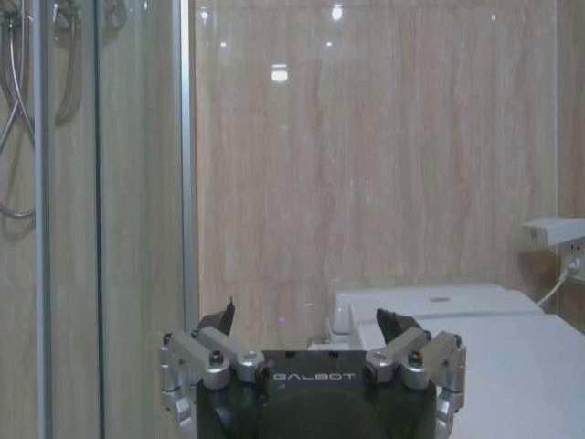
So how far away from us is the spot at (87, 44) in this picture?
45.4 cm.

Is the spot at (136, 300) located more distant from the camera compared to the spot at (542, 82)?
No.

hey which is further back, the spot at (226, 165) or the spot at (46, 138)
The spot at (226, 165).

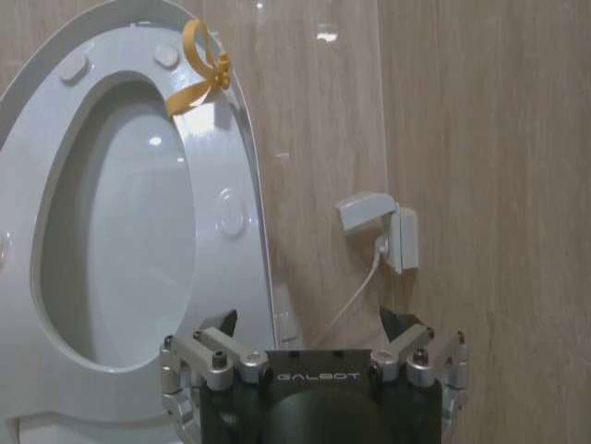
So how far away from us is the spot at (465, 43) in this picture?
41.9 cm.

Is the spot at (466, 277) located more distant from the camera compared to the spot at (63, 280)?
Yes.

hey which is further back, the spot at (156, 228) or the spot at (331, 198)
The spot at (331, 198).

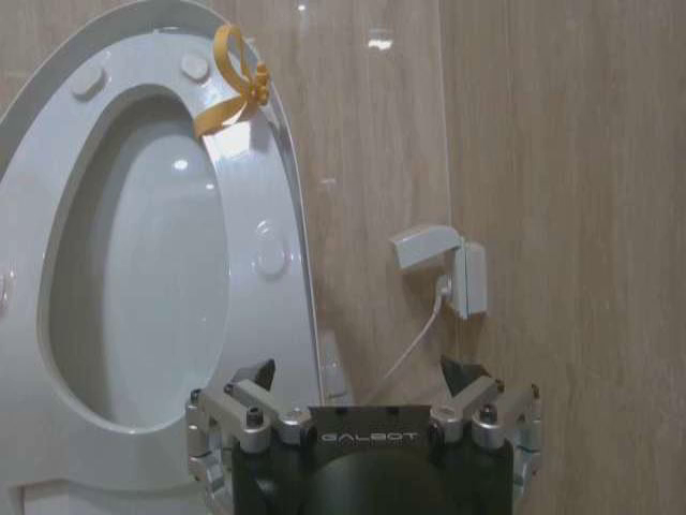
So how far away from us is the spot at (177, 234) in this picture?
42.7 cm.

Is the spot at (182, 159) located more distant from the camera compared to the spot at (298, 322)?
Yes.

hey which is further back, the spot at (482, 283) or the spot at (160, 239)
The spot at (482, 283).

